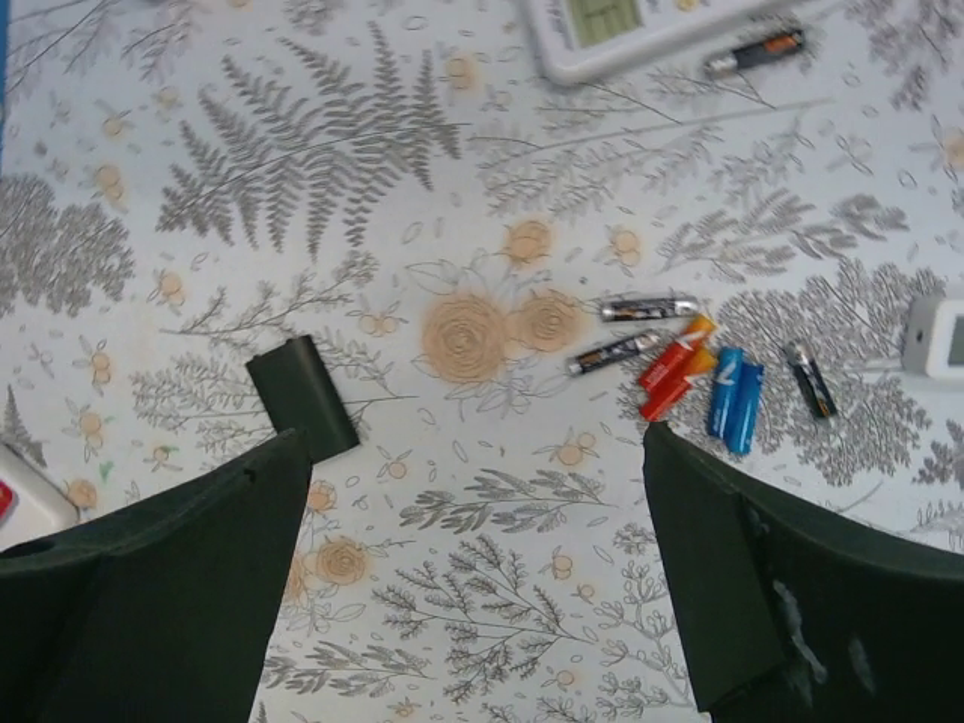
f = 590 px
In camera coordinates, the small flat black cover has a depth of 297 mm.
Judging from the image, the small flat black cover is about 60 mm long.
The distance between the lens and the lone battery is 247 mm.
